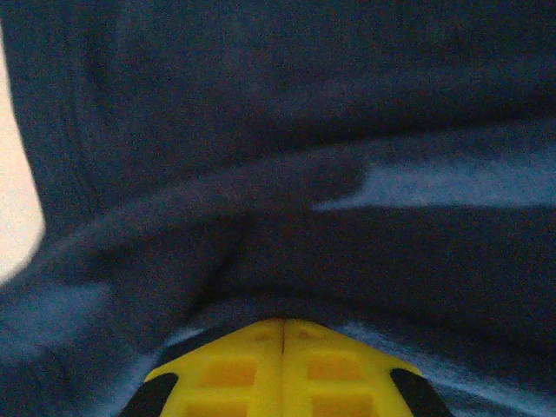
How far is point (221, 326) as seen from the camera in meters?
0.096

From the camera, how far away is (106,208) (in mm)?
105

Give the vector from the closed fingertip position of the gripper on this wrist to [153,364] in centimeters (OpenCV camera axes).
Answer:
(-4.0, 1.3, 1.1)

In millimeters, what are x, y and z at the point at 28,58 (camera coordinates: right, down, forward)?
(-78, -47, 105)

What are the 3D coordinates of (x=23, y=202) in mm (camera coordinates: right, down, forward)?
(-84, -2, 112)

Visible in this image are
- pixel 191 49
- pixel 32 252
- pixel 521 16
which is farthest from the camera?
pixel 32 252

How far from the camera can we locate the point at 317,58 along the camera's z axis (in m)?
0.085

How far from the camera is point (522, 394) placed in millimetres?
80

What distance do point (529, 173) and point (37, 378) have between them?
0.156 meters

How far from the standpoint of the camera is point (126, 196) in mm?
103

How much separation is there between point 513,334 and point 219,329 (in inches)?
2.96

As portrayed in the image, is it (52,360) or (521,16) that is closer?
(521,16)

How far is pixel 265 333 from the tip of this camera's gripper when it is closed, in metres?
0.015

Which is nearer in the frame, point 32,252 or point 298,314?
point 298,314

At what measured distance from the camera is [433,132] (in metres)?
0.079

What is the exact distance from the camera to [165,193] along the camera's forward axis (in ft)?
0.314

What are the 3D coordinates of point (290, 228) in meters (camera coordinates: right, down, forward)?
(0.003, 0.005, 0.093)

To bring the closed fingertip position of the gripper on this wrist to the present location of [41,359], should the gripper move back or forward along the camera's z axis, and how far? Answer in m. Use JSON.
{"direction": "forward", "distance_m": 0.020}

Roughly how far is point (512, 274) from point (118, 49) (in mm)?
121

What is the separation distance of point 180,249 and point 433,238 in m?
0.068

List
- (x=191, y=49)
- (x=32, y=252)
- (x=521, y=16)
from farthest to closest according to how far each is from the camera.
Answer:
(x=32, y=252)
(x=191, y=49)
(x=521, y=16)

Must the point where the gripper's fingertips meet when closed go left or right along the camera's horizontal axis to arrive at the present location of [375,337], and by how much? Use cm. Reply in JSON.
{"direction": "right", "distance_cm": 2.3}

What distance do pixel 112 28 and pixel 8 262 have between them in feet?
0.287

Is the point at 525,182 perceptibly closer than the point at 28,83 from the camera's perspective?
Yes

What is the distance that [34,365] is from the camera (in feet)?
0.375

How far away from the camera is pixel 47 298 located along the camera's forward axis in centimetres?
10.8

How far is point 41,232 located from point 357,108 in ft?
0.352
